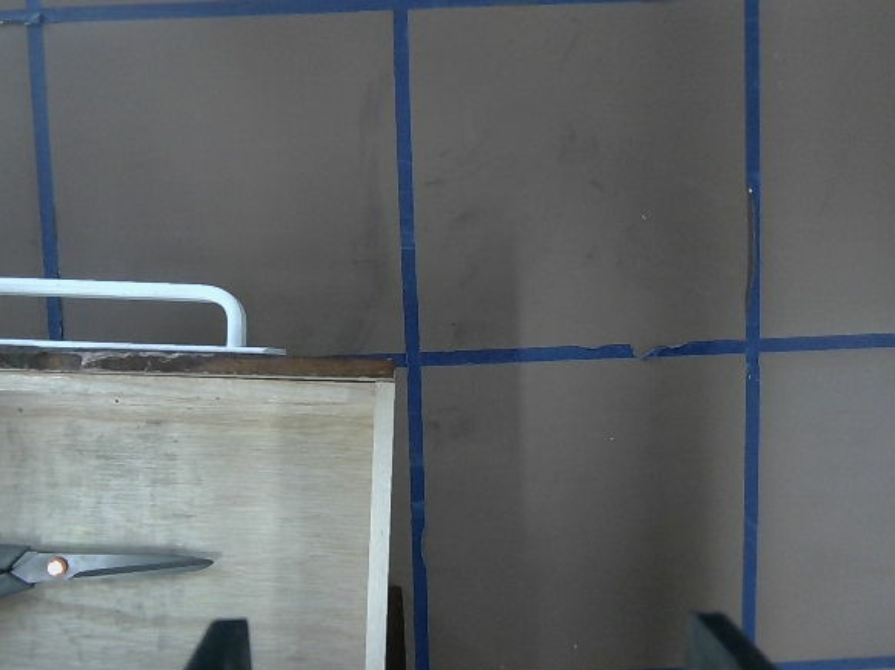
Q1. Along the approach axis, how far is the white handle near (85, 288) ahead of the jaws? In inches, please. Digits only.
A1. 7.6

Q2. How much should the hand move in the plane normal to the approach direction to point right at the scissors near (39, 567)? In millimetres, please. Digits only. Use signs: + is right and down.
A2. -203, 63

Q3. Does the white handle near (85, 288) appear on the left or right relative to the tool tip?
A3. left

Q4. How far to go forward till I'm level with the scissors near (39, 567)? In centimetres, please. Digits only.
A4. 20.2

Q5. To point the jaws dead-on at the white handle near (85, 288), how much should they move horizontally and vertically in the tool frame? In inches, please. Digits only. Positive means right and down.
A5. -6.7, -3.2

